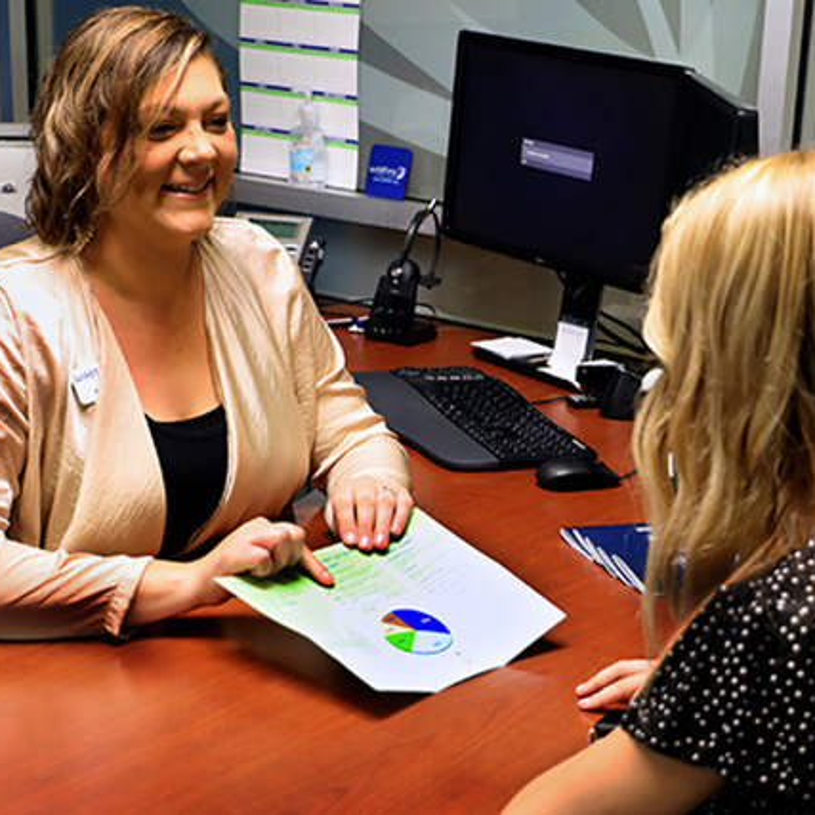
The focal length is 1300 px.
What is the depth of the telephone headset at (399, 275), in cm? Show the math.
Edge pixels: (428, 203), (419, 344)
Physical size ≈ 27.2 cm
Size in pixels = √((428 − 419)² + (344 − 203)²) = 141 px
Distance from the camera = focal length × physical size ÷ size in pixels = 1300 × 27.2 ÷ 141 = 250.8 cm
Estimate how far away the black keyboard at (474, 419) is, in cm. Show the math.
Edge pixels: (353, 374), (595, 457)
Physical size ≈ 39.5 cm
Size in pixels = √((595 − 353)² + (457 − 374)²) = 256 px
Distance from the camera = focal length × physical size ÷ size in pixels = 1300 × 39.5 ÷ 256 = 200.6 cm
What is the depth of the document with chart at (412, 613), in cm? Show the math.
Edge pixels: (217, 581), (565, 616)
Physical size ≈ 36.5 cm
Size in pixels = √((565 − 217)² + (616 − 581)²) = 350 px
Distance from the camera = focal length × physical size ÷ size in pixels = 1300 × 36.5 ÷ 350 = 135.6 cm
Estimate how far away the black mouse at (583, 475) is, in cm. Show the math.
Edge pixels: (536, 480), (621, 476)
Physical size ≈ 11.8 cm
Size in pixels = √((621 − 536)² + (480 − 476)²) = 85 px
Distance from the camera = focal length × physical size ÷ size in pixels = 1300 × 11.8 ÷ 85 = 180.5 cm
